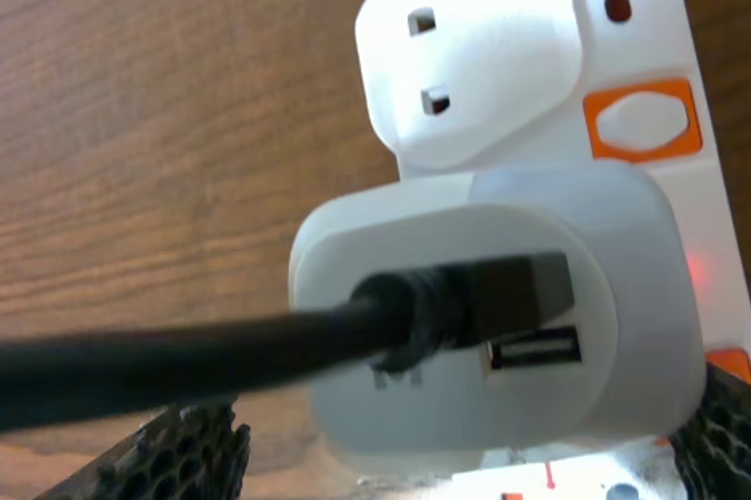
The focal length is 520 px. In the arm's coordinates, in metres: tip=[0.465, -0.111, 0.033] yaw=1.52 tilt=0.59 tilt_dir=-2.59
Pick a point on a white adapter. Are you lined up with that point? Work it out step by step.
White adapter: pixel (421, 423)
Where the gripper would land: (427, 420)
Gap right in the picture ≈ 0.004 m
Gap up in the picture ≈ 0.003 m
Picture right, in the arm's axes = (cos(yaw), sin(yaw)) = (cos(1.52), sin(1.52)) = (0.051, 0.999)
Picture up, in the arm's axes = (-sin(yaw), cos(yaw)) = (-0.999, 0.051)
Move = gap right · picture right + gap up · picture up = 0.004 · (0.051, 0.999) + 0.003 · (-0.999, 0.051) = (-0.003, 0.004) m
Goal = tip + move = (0.465, -0.111) + (-0.003, 0.004) = (0.462, -0.107) m
Length of the move = √((-0.003)² + 0.004²) = 0.005 m
Lined up (within 0.02 m)? 0.005 < 0.02, so yes
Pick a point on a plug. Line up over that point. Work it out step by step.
Plug: pixel (467, 31)
Where the gripper would land: (427, 420)
Gap right in the picture ≈ 0.004 m
Gap up in the picture ≈ 0.076 m
Picture right, in the arm's axes = (cos(yaw), sin(yaw)) = (cos(1.52), sin(1.52)) = (0.051, 0.999)
Picture up, in the arm's axes = (-sin(yaw), cos(yaw)) = (-0.999, 0.051)
Move = gap right · picture right + gap up · picture up = 0.004 · (0.051, 0.999) + 0.076 · (-0.999, 0.051) = (-0.076, 0.008) m
Goal = tip + move = (0.465, -0.111) + (-0.076, 0.008) = (0.389, -0.103) m
Length of the move = √((-0.076)² + 0.008²) = 0.076 m
Lined up before moving (within 0.02 m)? 0.076 ≥ 0.02, so no
